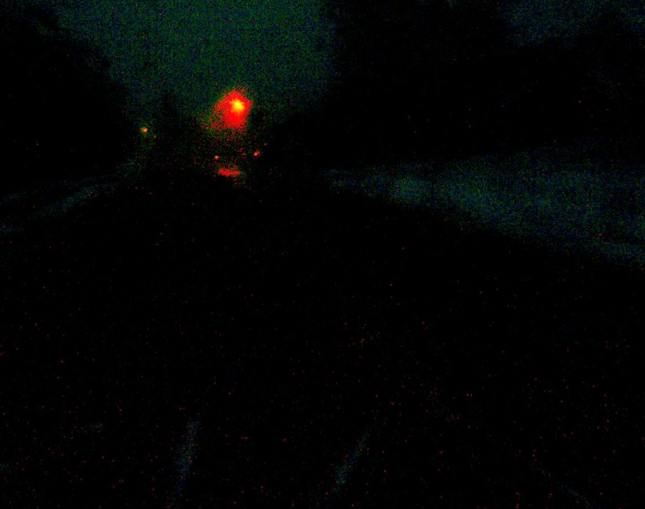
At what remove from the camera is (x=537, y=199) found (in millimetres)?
15787

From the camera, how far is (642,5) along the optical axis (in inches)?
300

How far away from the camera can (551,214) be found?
13806 mm

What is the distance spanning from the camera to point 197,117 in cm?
219

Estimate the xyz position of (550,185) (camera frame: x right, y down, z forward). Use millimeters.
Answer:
(6840, -2311, 18804)

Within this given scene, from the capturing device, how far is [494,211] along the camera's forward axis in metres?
15.3

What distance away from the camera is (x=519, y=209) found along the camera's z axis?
1484 centimetres

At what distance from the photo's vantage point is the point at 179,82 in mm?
2388

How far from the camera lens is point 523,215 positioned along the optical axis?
46.7 ft

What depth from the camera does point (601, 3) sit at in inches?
307
